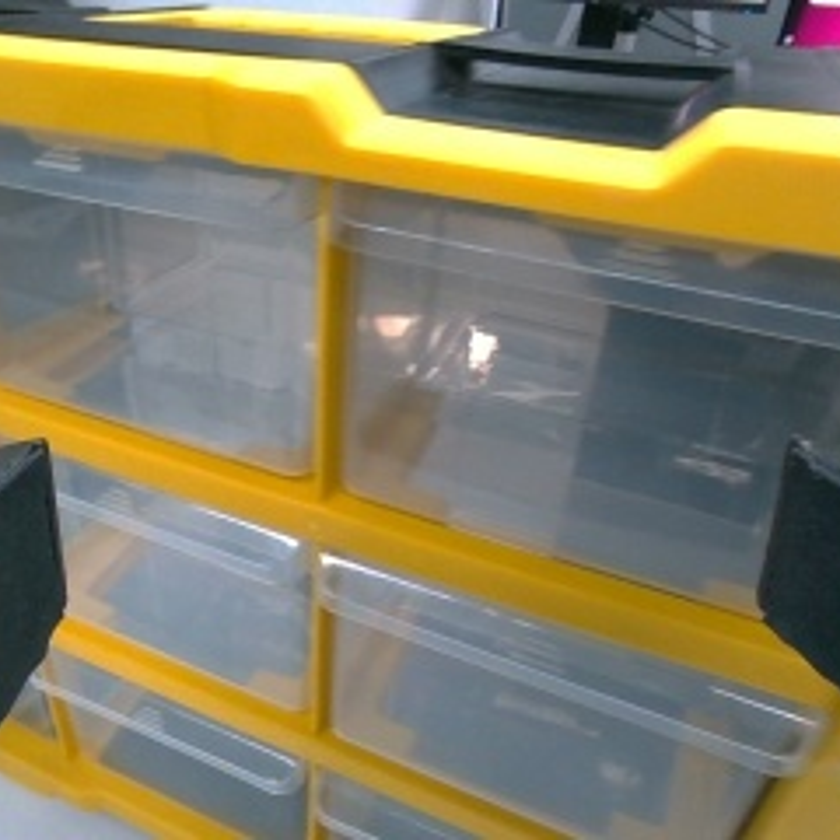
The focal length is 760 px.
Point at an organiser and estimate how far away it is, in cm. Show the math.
Position in the image: (596, 736)
Opposite edges: (332, 653), (762, 793)
Apparent size = √((762 − 332)² + (793 − 653)²) = 452 px
Real size ≈ 11.5 cm
Depth = focal length × real size / apparent size = 760 × 11.5 / 452 = 19.3 cm
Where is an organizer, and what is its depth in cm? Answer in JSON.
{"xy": [138, 250], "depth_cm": 18.8}
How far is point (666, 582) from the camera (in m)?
0.168
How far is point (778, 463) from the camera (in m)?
0.147
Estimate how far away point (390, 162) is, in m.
0.136
